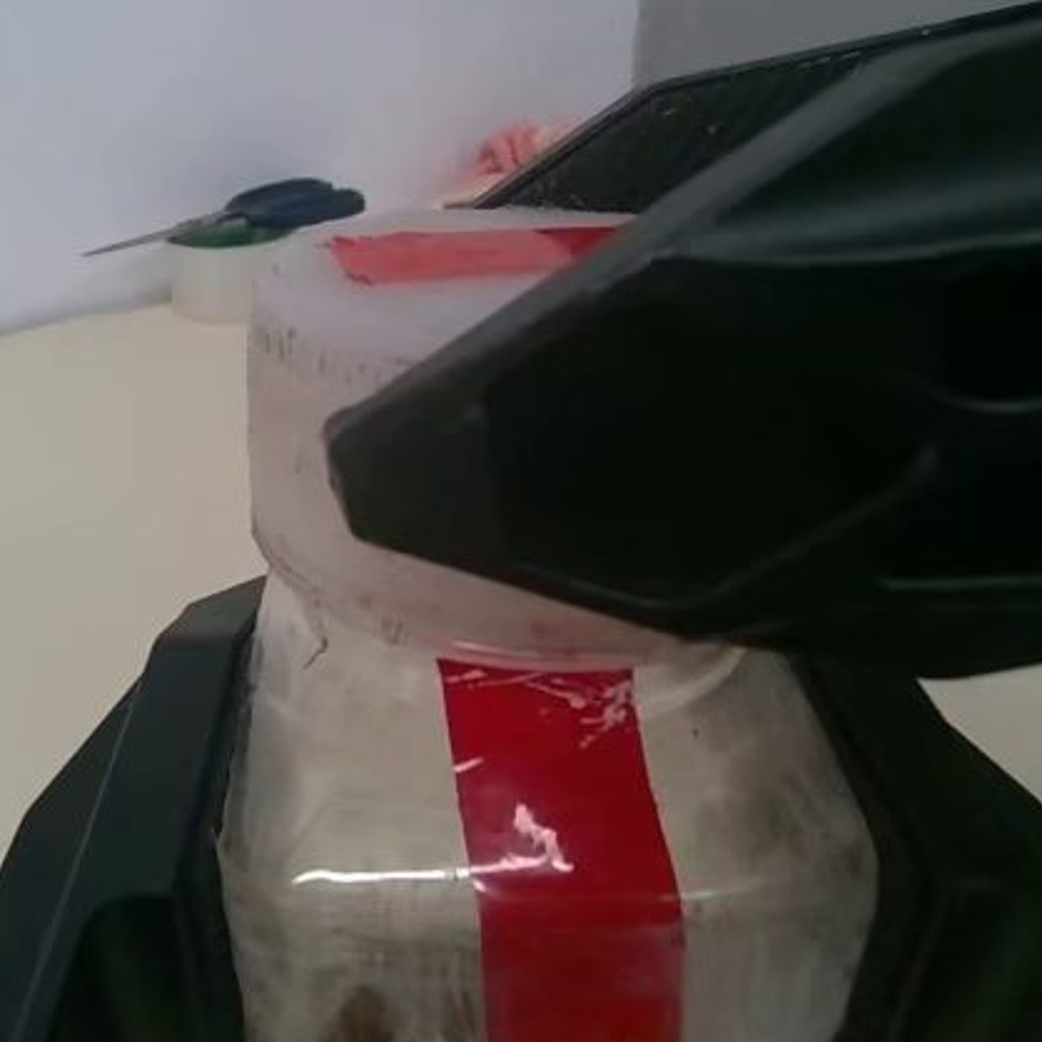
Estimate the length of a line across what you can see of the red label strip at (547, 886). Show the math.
Real size ≈ 1.2 cm
Endpoints: (476, 895), (672, 872)
Size in pixels = √((672 − 476)² + (895 − 872)²) = 197 px
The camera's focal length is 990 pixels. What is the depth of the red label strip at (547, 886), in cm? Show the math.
Depth = focal length × real size ÷ size in pixels = 990 × 1.2 ÷ 197 = 6.0 cm
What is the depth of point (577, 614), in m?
0.062
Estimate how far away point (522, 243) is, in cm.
6.4
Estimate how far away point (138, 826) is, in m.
0.062
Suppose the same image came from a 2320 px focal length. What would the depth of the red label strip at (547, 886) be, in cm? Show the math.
Depth = focal length × real size ÷ size in pixels = 2320 × 1.2 ÷ 197 = 14.1 cm
